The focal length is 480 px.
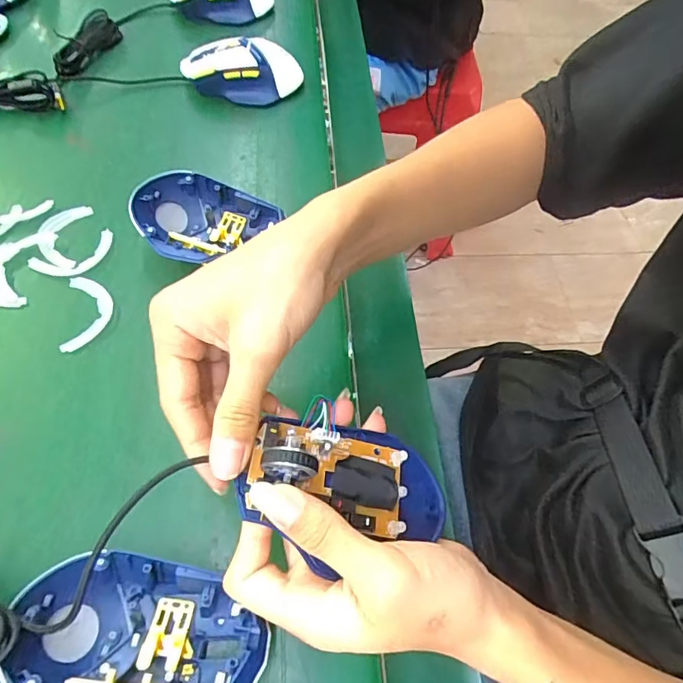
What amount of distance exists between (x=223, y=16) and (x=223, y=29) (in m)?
0.019

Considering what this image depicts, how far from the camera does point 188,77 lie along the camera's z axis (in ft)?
1.524

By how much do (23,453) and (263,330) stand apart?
20.5cm

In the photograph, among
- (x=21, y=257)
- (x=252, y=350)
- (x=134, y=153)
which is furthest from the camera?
(x=134, y=153)

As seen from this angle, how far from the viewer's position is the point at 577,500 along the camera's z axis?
0.330 m

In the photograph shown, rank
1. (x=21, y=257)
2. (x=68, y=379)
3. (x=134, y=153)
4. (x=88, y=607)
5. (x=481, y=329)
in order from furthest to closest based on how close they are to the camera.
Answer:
(x=481, y=329) → (x=134, y=153) → (x=21, y=257) → (x=68, y=379) → (x=88, y=607)

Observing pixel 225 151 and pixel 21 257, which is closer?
pixel 21 257

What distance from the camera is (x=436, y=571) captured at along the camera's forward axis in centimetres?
20.7

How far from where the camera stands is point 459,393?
1.482ft

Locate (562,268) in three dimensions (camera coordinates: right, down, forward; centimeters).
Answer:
(62.5, -20.7, 134.5)

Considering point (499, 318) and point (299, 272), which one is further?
point (499, 318)

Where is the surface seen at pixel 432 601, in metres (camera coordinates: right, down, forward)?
(0.037, 0.106, 0.200)

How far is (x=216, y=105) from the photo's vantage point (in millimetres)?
476

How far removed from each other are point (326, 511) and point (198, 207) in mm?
279

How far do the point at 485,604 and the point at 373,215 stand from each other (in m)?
0.191

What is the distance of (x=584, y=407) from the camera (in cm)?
37.1

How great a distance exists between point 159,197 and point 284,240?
19.5cm

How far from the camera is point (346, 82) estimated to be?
50.4 cm

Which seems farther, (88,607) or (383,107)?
(383,107)

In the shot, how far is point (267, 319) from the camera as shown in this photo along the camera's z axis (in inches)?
8.60

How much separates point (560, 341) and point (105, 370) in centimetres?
116.4

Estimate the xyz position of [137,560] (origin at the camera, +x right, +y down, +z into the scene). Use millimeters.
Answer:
(-108, 116, 260)

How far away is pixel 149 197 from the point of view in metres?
0.370
